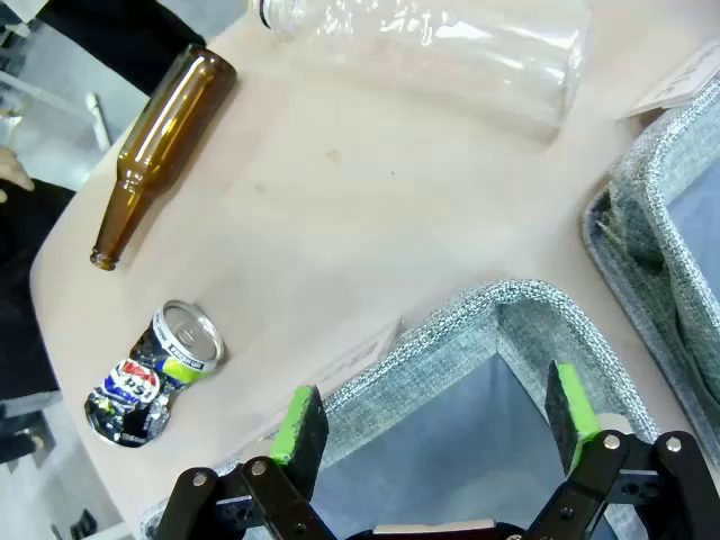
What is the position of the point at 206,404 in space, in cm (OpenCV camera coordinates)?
(-11.6, 9.7, 28.3)

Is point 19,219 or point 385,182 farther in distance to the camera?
point 19,219

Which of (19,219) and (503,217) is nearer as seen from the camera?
(503,217)

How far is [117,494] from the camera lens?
0.309 metres

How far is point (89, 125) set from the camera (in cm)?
178.2

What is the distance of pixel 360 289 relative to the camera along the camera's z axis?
25.6 cm

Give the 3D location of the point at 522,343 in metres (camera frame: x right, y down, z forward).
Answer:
(0.088, 0.037, 0.207)

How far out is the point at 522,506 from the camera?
8.23 inches

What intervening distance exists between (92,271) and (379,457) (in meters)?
0.309

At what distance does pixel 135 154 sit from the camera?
0.263m

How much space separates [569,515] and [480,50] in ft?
0.915

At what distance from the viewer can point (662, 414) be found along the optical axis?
19.2 centimetres

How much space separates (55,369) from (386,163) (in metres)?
0.398

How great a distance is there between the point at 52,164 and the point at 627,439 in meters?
2.386

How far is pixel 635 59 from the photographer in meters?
0.214

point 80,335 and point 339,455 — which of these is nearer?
point 339,455

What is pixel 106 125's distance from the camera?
1734 mm

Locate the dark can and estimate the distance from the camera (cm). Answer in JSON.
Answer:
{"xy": [153, 377], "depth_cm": 24.9}
